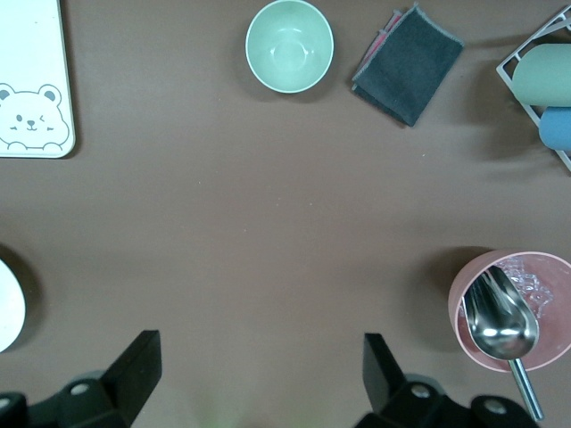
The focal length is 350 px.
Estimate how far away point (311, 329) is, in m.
0.609
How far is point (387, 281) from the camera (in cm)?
59.0
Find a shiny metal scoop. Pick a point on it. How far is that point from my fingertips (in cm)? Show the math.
Where the fingertips would meet: at (264, 341), depth ≈ 16.4 cm
Shiny metal scoop: at (502, 323), depth ≈ 52.4 cm
Forward = object depth - fingertip depth = 52.4 - 16.4 = 36.0 cm
Right of the fingertips ≈ 34.0 cm
Down from the fingertips ≈ 10.6 cm
Straight-line distance = √(forward² + right² + down²) = √(36.0² + 34.0² + 10.6²) = 50.6 cm
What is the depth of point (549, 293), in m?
0.554
